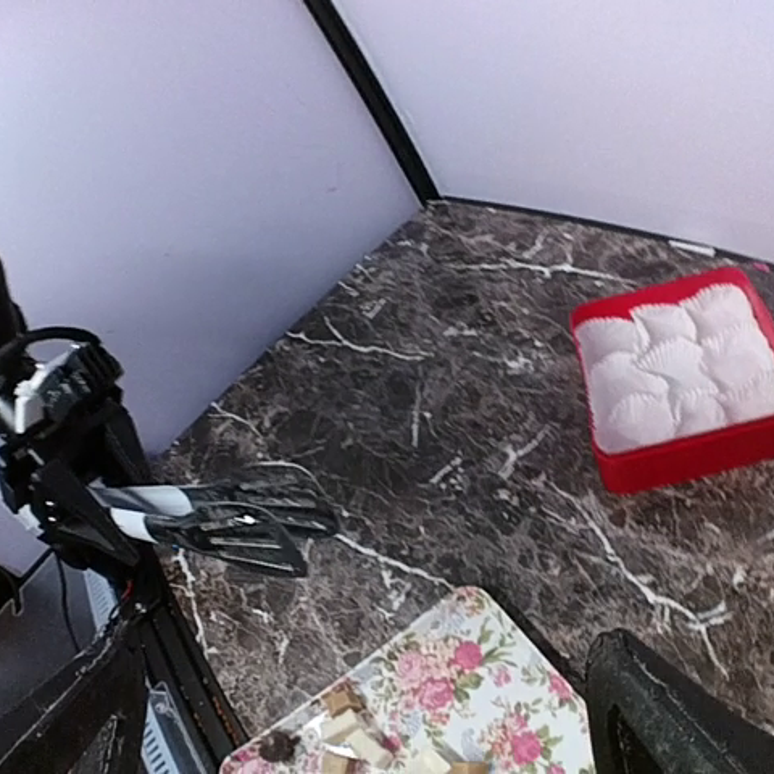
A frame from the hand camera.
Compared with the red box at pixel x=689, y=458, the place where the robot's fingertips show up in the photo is lower.
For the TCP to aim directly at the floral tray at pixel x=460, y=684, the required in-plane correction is 74mm right and 288mm down.
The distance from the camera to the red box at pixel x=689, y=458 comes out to 379mm.
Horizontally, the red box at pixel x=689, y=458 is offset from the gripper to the right.
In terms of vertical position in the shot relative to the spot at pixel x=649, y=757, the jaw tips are further up.
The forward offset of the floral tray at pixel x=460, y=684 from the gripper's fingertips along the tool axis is 187mm.
